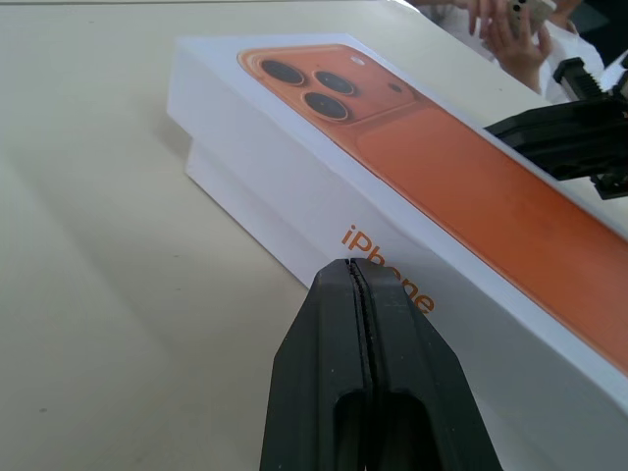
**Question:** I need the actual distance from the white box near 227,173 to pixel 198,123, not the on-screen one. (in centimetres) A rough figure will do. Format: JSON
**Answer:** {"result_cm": 2}

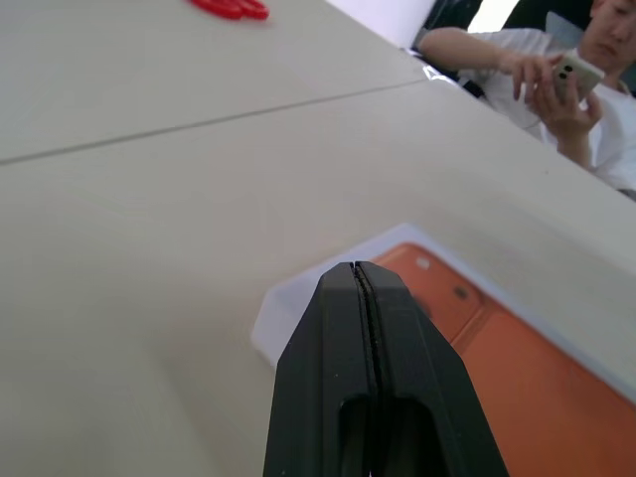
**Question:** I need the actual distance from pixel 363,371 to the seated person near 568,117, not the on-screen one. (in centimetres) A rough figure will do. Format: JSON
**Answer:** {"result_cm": 78}

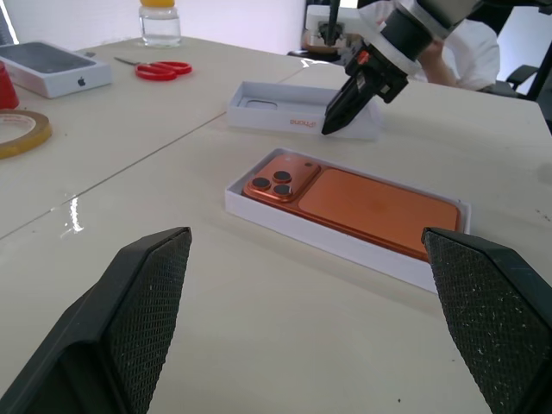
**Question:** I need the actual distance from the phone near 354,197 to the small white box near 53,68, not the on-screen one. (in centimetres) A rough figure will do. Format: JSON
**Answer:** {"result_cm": 46}

